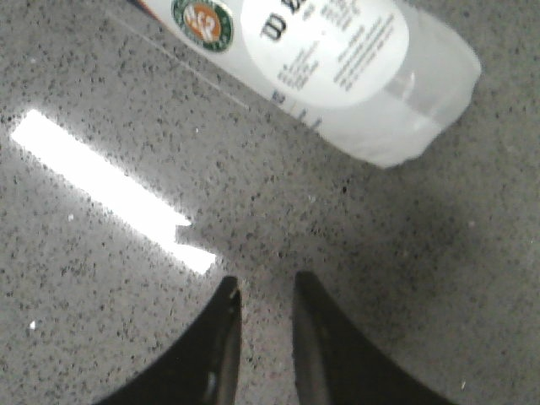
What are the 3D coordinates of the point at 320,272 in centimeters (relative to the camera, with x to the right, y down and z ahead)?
(3.2, 4.8, 24.9)

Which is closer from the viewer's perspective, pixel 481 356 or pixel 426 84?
pixel 426 84

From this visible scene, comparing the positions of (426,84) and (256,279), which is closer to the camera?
(426,84)

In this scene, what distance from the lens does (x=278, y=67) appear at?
0.14m

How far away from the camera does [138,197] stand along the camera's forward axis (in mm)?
240

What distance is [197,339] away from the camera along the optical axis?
0.264 feet

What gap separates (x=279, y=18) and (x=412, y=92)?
2.00 inches

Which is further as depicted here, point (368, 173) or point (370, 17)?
point (368, 173)

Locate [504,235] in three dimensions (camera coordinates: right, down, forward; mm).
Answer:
(146, 26, 257)

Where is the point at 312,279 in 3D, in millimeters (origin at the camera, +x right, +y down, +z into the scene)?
(12, 22, 107)

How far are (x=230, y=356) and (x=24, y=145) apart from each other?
20.4cm

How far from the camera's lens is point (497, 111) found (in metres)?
0.25

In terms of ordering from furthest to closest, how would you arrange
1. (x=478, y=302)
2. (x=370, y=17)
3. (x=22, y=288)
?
1. (x=478, y=302)
2. (x=22, y=288)
3. (x=370, y=17)

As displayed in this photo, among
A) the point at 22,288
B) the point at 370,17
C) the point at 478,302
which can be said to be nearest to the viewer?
the point at 370,17

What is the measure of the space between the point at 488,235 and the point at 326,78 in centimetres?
17.7

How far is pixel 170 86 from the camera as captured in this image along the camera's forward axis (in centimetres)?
23.9

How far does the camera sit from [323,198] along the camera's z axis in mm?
248

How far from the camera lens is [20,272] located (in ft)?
0.78

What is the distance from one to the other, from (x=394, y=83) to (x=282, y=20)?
0.04 metres

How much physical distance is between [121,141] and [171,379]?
0.632 ft

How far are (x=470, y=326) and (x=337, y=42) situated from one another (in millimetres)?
207

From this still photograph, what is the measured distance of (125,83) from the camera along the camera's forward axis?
0.24 m

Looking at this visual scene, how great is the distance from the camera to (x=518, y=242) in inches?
10.14
